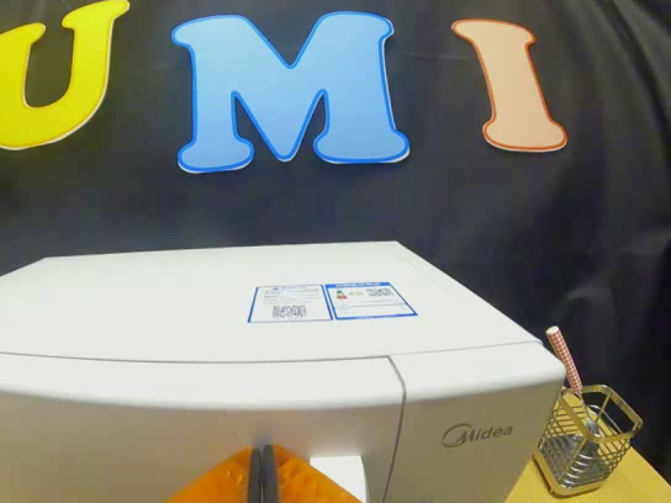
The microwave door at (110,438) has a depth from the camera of 11.6cm.
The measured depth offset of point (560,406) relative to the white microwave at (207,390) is 24.5cm.
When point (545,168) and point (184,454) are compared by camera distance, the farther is point (545,168).
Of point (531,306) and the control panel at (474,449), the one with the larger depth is point (531,306).
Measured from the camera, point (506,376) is 13.4cm away.
